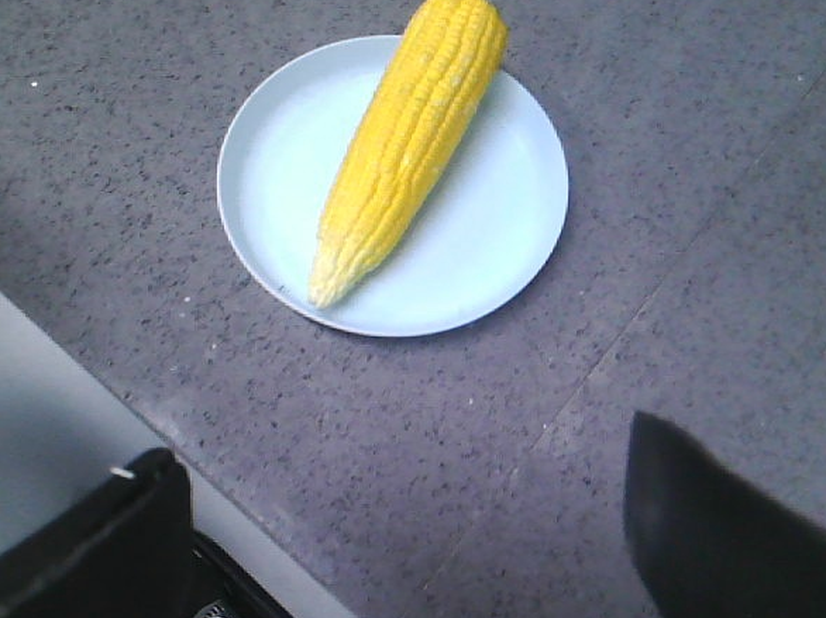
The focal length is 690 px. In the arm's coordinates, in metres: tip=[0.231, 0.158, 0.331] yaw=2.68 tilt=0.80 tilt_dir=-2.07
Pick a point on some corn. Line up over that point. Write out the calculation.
Corn: at (440, 72)
Going straight down, the gripper lands at: (402, 580)
Offset right in the picture ≈ 0.022 m
Offset up in the picture ≈ 0.230 m
Picture right, in the arm's axes = (cos(yaw), sin(yaw)) = (cos(2.68), sin(2.68)) = (-0.895, 0.445)
Picture up, in the arm's axes = (-sin(yaw), cos(yaw)) = (-0.445, -0.895)
Move = offset right × picture right + offset up × picture up = 0.022 × (-0.895, 0.445) + 0.230 × (-0.445, -0.895) = (-0.122, -0.196) m
Target = tip + move = (0.231, 0.158) + (-0.122, -0.196) = (0.109, -0.038) m
Distance to move = √((-0.122)² + (-0.196)²) = 0.231 m
Lined up before moving (within 0.02 m)? 0.231 ≥ 0.02, so no
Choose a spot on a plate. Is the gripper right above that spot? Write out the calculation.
Plate: at (484, 234)
Going straight down, the gripper lands at: (402, 580)
Offset right in the picture ≈ 0.048 m
Offset up in the picture ≈ 0.173 m
Picture right, in the arm's axes = (cos(yaw), sin(yaw)) = (cos(2.68), sin(2.68)) = (-0.895, 0.445)
Picture up, in the arm's axes = (-sin(yaw), cos(yaw)) = (-0.445, -0.895)
Move = offset right × picture right + offset up × picture up = 0.048 × (-0.895, 0.445) + 0.173 × (-0.445, -0.895) = (-0.120, -0.133) m
Target = tip + move = (0.231, 0.158) + (-0.120, -0.133) = (0.111, 0.025) m
Distance to move = √((-0.120)² + (-0.133)²) = 0.179 m
Lined up (within 0.02 m)? 0.179 ≥ 0.02, so no
